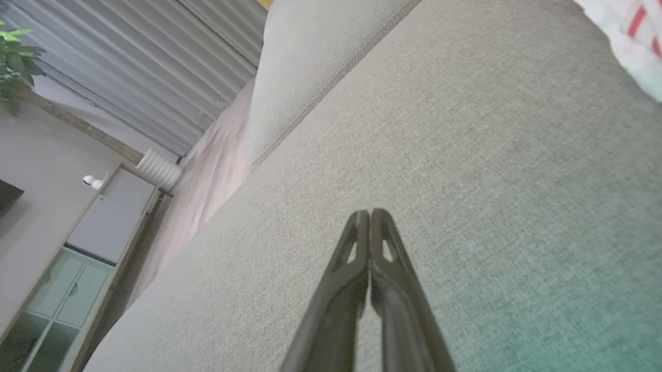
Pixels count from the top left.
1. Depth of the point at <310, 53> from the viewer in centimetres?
63.9 cm.
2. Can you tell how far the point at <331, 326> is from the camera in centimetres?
6.6 cm.
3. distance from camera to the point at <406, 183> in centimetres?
18.9 cm.
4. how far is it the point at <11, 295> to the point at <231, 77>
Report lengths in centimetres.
253.0 cm.
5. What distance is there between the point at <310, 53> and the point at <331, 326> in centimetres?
63.7 cm.
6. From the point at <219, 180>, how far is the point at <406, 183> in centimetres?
212.9 cm.
